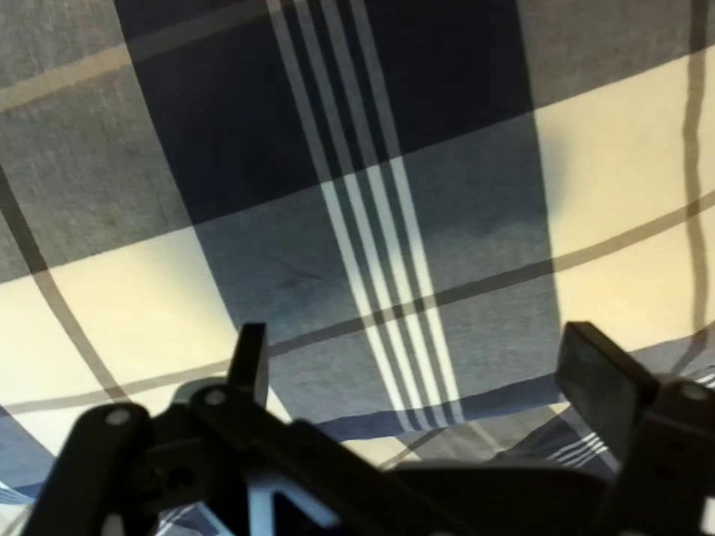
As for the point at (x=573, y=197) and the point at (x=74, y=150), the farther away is the point at (x=573, y=197).
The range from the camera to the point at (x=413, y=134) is 23.6cm.
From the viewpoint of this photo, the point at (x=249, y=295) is 25.7cm away.
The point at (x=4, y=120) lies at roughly 22.0cm from the camera.
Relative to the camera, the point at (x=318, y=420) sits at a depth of 31.4cm.
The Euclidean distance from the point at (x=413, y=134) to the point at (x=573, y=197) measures 8.3cm.
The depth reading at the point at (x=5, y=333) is 25.7cm.
